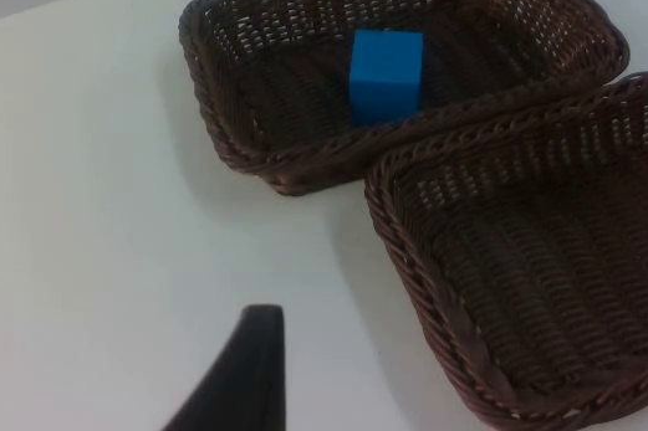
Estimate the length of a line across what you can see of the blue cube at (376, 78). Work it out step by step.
Physical size ≈ 4.9 cm
Edges: (349, 77), (420, 80)
Size in the image = √((420 − 349)² + (80 − 77)²) = 71 px
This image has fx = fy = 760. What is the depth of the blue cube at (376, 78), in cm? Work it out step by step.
Depth = focal length × physical size / size in the image = 760 × 4.9 / 71 = 52.5 cm
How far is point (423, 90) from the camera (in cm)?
58.6
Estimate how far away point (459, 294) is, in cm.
47.4
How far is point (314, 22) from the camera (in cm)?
62.3
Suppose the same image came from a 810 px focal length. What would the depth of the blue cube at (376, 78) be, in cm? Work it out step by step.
Depth = focal length × physical size / size in the image = 810 × 4.9 / 71 = 55.9 cm
